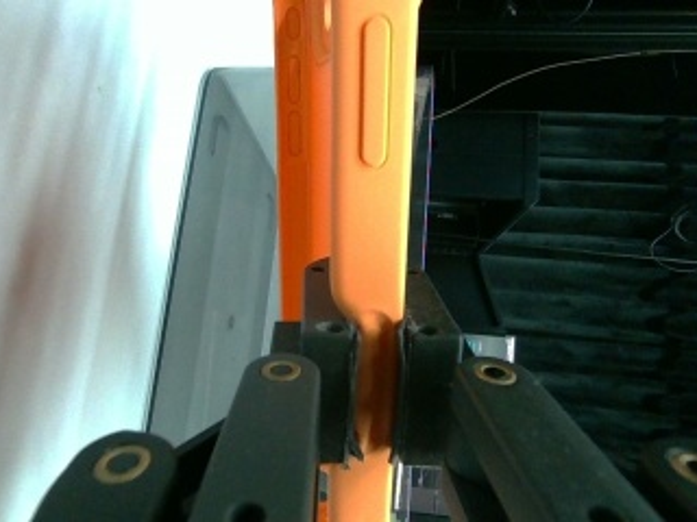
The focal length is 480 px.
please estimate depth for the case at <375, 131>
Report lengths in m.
Around 0.069 m.
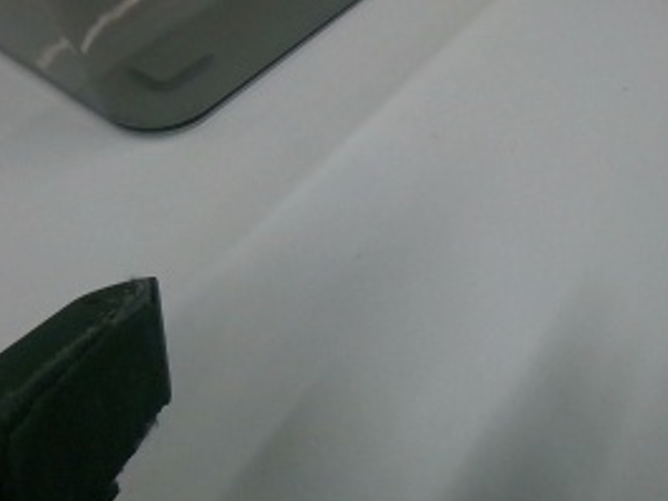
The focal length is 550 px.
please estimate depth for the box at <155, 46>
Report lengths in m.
Around 0.200 m.
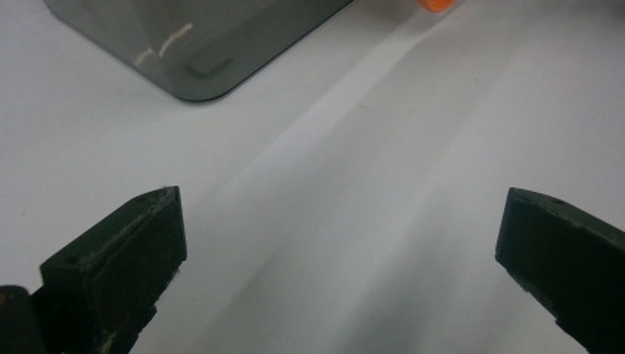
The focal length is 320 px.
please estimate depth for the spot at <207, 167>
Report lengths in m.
Around 0.152 m.
